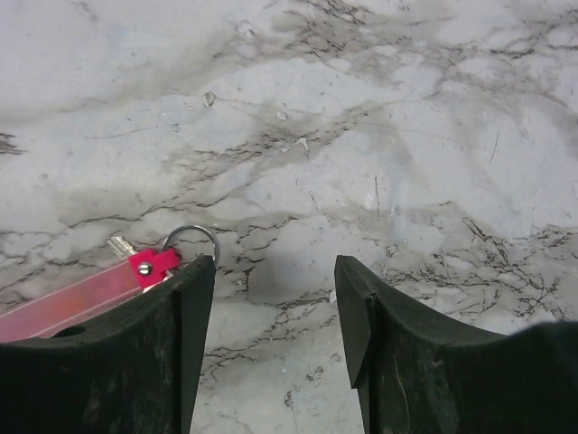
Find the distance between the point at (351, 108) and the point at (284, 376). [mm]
About 162 mm
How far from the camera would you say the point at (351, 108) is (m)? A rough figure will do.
About 0.21 m
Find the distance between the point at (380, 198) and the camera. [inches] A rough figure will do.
About 8 in
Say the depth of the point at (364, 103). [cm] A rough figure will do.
About 21 cm
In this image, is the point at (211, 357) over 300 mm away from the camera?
Nope
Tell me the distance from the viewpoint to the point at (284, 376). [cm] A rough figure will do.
About 21 cm
